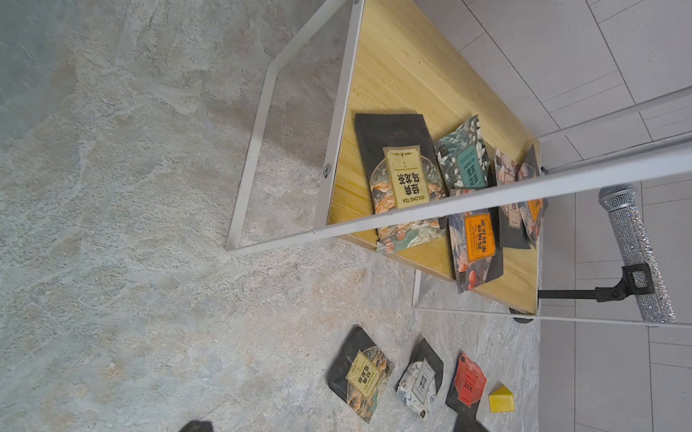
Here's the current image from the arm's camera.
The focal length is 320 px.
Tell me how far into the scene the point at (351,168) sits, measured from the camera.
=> It's 20.8 cm away.
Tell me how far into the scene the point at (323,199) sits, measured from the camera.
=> It's 19.8 cm away.
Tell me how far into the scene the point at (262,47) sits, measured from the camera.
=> It's 36.9 cm away.
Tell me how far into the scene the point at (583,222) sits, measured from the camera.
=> It's 77.2 cm away.
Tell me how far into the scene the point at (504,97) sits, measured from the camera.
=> It's 68.3 cm away.
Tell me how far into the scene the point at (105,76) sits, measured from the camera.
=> It's 26.9 cm away.
